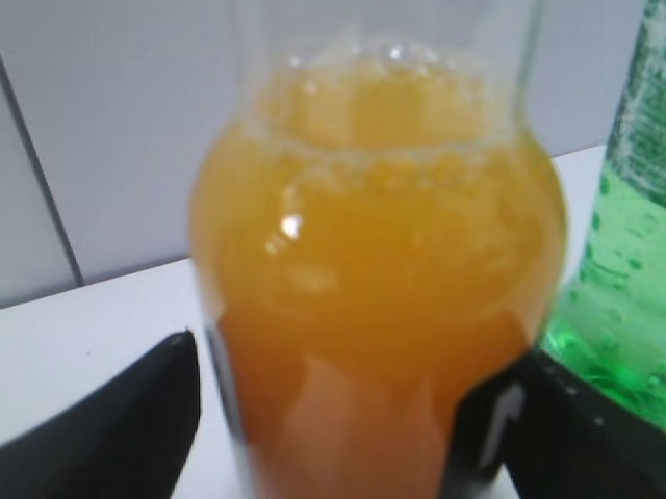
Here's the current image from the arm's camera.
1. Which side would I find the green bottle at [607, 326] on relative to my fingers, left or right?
right
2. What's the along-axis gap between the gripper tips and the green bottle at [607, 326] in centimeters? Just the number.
3.5
